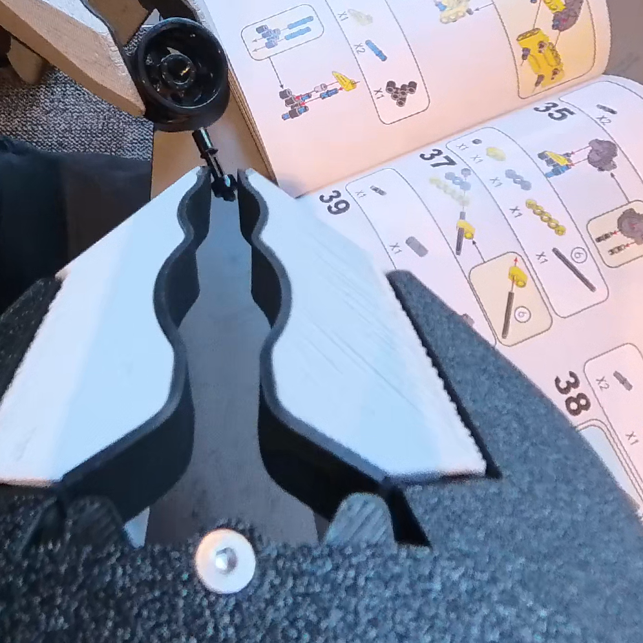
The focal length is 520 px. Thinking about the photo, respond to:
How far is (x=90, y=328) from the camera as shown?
8.0cm

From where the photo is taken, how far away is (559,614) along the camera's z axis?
0.205ft

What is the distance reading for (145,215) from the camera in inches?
4.14

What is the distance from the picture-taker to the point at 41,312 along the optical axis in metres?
0.081

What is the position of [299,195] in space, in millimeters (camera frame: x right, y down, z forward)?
(-9, -46, 180)

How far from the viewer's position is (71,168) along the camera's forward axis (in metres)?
0.330

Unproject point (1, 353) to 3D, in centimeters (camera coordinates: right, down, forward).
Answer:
(-4.9, 0.5, 7.4)

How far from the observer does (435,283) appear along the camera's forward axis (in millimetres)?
170

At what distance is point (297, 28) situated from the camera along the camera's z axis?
0.168 meters

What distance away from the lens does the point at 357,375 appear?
81 mm

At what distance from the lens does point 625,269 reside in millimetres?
179
